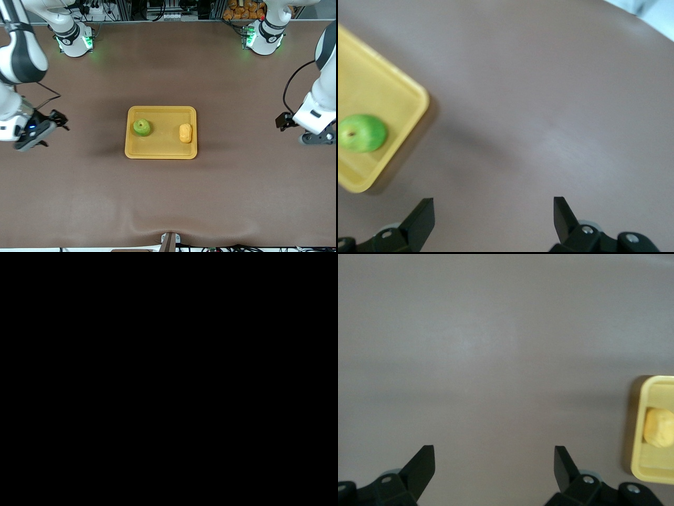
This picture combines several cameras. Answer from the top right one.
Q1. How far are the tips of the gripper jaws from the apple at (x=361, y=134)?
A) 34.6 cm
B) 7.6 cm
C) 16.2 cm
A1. A

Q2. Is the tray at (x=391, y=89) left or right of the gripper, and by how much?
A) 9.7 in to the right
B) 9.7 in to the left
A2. B

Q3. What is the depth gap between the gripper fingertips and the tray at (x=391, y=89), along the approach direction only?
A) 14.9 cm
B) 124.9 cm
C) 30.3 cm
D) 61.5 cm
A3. C

